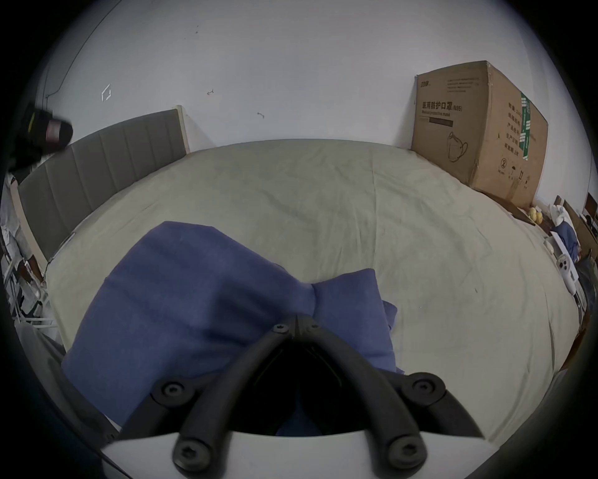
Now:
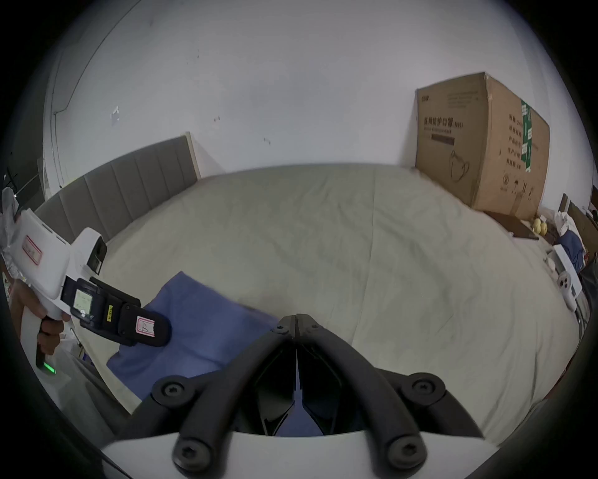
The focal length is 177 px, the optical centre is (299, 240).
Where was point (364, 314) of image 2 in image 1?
[378, 260]
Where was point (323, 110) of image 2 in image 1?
[320, 87]
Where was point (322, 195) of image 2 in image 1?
[318, 159]
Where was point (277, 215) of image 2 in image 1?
[270, 173]
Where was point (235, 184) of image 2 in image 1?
[226, 153]
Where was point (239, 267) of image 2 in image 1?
[226, 215]
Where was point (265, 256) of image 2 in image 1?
[257, 204]
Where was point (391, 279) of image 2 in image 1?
[402, 229]
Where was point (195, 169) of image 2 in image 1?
[185, 142]
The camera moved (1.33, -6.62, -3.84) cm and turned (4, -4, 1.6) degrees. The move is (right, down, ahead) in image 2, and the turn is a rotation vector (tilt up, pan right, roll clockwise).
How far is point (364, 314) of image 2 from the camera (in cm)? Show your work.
Match in image 1: (378, 260)
Lens distortion: too large to triangulate
Estimated depth ≈ 20.9 cm
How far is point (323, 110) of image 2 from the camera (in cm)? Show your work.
Match in image 1: (320, 87)
Lens distortion: too large to triangulate
Estimated depth ≈ 83.0 cm
